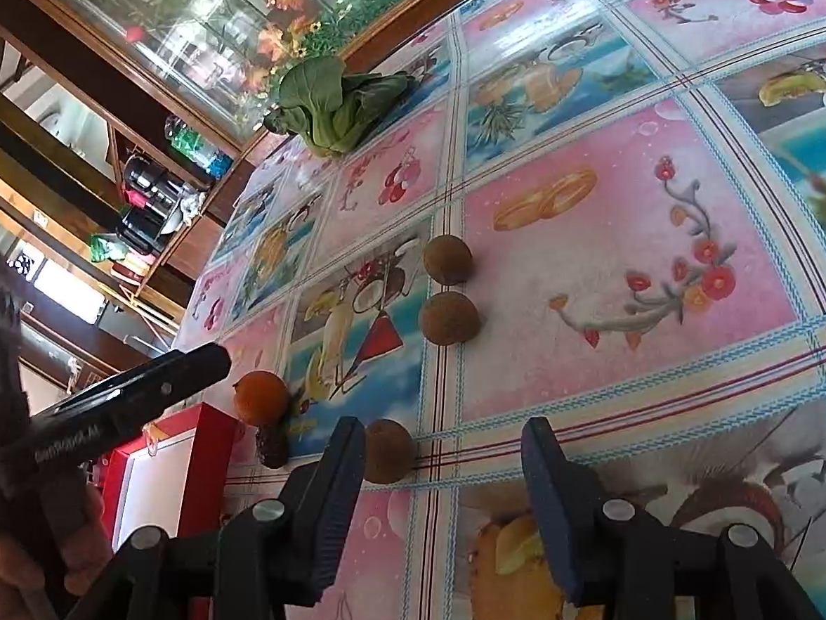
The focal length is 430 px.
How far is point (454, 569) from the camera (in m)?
0.125
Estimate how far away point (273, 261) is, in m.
0.383
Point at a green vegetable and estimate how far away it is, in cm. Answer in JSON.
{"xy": [329, 107], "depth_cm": 36.8}
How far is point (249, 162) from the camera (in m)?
1.356
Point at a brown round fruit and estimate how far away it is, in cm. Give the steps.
Pixel: (449, 263)
Edges: (425, 267), (471, 252)
Span in pixels = sqrt((471 - 425)^2 + (267 - 252)^2) = 48 px
True span: about 2.1 cm
Distance from the camera = focal length * true span / span in pixels = 430 * 2.1 / 48 = 18.8 cm
